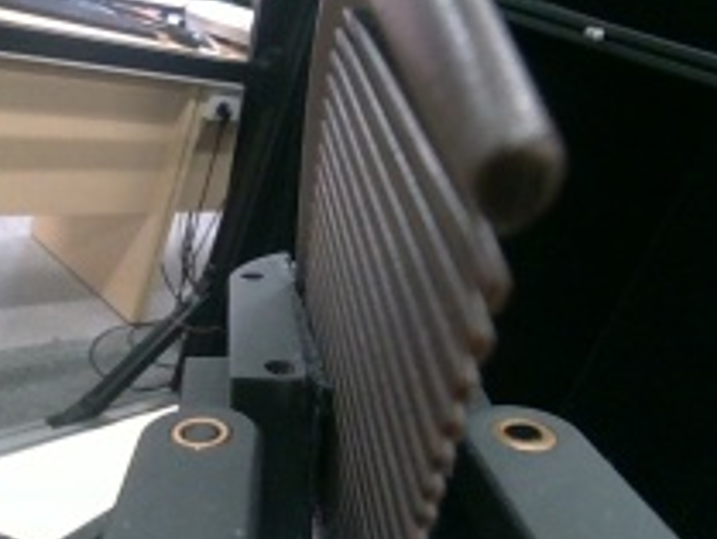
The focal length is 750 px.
Between the dark ribbed comb at (396, 293) and the point at (626, 334), the nearer to the camera turns out to be the dark ribbed comb at (396, 293).
The point at (197, 266) lies at roughly 1.99 m from the camera.
The estimated depth of the point at (36, 242) from the camera is 2.21 m.
In this photo, of the point at (667, 434) and the point at (289, 5), the more distant one is the point at (289, 5).
In this image, the depth of the point at (344, 526) is roughly 0.08 m.
Going straight from the point at (289, 5) to the dark ribbed comb at (396, 293) covers 1.46 m.
A straight line from the point at (344, 526) to the point at (667, 434) would be 1.24 m long.
From where the picture was taken, the point at (667, 293) is about 1.19 m away.
